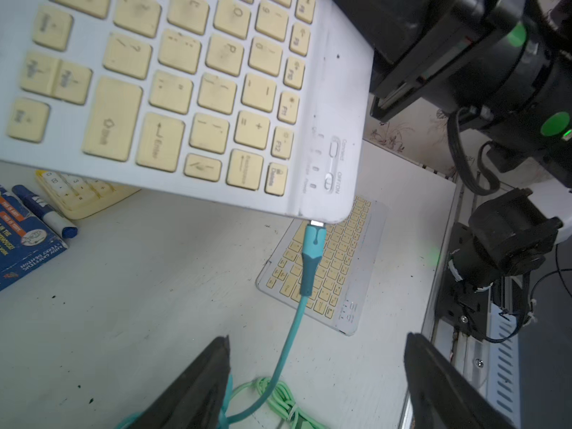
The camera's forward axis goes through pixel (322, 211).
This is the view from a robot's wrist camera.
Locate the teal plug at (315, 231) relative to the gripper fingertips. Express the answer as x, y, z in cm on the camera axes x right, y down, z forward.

(-0.2, -4.1, 2.1)

